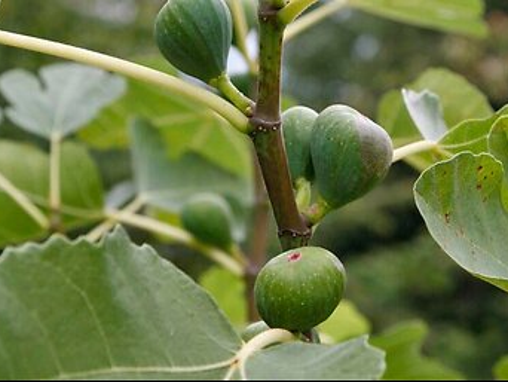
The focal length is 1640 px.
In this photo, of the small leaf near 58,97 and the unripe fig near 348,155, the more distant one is the small leaf.
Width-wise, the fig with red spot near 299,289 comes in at 4.0 cm.
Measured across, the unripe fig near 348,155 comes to 3.5 cm.
